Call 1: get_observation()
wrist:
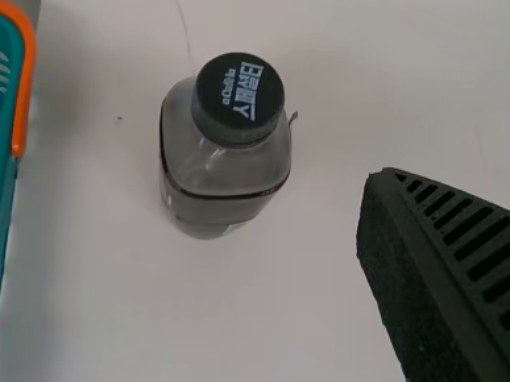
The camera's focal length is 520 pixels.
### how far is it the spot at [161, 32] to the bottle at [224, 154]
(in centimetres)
approximately 22 cm

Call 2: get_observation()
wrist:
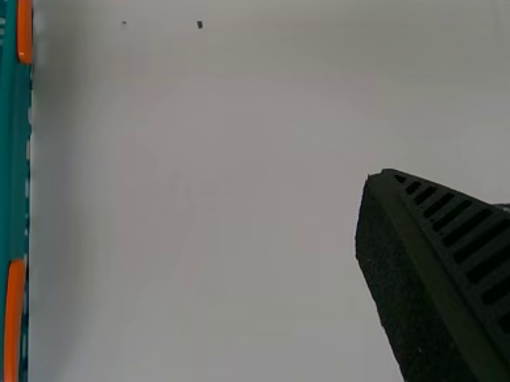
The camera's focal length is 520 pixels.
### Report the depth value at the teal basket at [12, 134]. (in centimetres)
approximately 30 cm

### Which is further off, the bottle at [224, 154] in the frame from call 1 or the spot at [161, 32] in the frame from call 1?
the spot at [161, 32] in the frame from call 1

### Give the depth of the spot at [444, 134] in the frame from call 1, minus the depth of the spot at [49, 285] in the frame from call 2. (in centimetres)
8 cm

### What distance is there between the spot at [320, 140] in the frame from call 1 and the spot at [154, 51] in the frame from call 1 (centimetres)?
approximately 15 cm

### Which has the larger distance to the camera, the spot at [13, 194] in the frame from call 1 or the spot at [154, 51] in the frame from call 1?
the spot at [154, 51] in the frame from call 1

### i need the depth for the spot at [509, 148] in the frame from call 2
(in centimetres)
approximately 39 cm

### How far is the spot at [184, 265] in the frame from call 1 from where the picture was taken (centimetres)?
approximately 36 cm

